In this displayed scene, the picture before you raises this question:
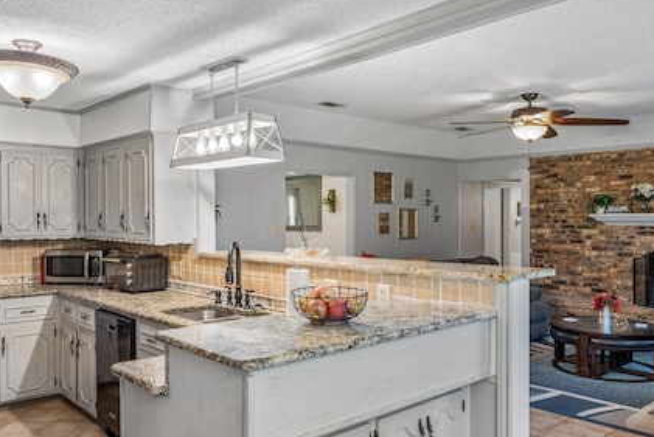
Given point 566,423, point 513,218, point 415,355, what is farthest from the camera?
point 513,218

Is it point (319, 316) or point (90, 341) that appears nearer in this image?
point (319, 316)

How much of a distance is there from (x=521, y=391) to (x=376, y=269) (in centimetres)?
87

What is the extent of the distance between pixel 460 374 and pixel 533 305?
15.6ft

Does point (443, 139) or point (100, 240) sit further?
point (443, 139)

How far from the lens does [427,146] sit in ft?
25.3

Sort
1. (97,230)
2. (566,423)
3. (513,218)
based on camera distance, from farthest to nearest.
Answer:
(513,218) → (97,230) → (566,423)

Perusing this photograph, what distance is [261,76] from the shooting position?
3751mm

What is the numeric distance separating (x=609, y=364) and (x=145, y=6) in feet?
16.9

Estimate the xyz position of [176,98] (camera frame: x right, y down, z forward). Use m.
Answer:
(-1.11, -0.88, 4.30)

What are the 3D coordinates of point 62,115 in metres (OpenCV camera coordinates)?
(-2.29, -0.89, 5.04)

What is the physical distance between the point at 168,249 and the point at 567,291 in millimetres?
5182

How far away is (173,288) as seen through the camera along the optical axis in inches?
183

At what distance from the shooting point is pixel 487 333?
2.56 metres

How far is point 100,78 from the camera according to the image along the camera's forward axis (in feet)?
13.0

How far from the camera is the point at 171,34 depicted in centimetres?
307

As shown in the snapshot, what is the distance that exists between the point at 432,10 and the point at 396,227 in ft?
16.7

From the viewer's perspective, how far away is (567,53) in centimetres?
396

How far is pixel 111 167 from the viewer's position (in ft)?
15.6

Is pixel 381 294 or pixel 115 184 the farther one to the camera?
pixel 115 184

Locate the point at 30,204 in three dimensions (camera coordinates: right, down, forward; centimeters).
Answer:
(-250, -12, 491)

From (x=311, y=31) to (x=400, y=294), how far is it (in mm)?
1429

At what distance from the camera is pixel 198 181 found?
4.47 meters
